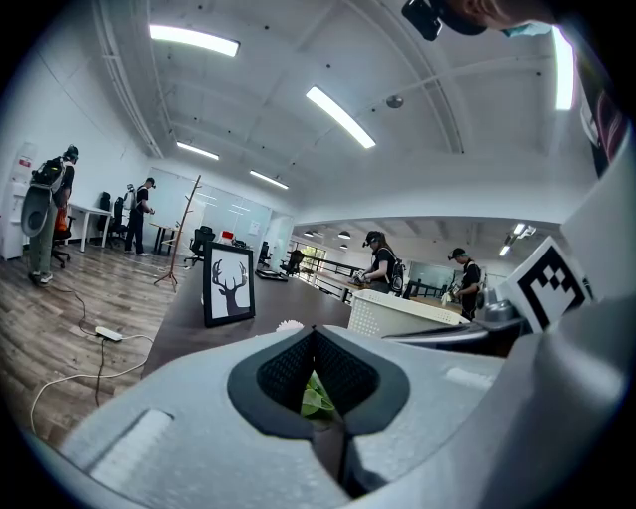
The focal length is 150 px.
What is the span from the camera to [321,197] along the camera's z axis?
4.632 meters

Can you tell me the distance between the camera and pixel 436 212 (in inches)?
83.42

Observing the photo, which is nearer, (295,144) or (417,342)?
(417,342)

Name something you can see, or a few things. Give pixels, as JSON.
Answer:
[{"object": "green leaf", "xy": [313, 395]}]

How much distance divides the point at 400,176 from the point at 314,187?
3093mm

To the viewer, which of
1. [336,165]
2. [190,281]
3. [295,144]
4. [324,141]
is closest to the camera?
[190,281]

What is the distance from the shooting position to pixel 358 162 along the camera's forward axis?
10.850 feet

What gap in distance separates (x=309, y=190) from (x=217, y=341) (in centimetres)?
561.2

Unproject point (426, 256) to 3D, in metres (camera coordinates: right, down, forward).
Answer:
(3.171, 0.082, 3.873)

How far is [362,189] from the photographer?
3407 mm

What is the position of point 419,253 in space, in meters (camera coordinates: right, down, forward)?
(3.053, -0.037, 4.052)

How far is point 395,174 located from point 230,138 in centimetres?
445.8

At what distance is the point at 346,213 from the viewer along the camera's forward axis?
374.2 cm

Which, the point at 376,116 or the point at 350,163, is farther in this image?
the point at 350,163

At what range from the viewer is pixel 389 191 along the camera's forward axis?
9.383 ft

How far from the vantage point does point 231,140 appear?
3.316 meters

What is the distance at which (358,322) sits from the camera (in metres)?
0.388

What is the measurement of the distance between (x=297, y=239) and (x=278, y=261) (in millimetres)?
1123
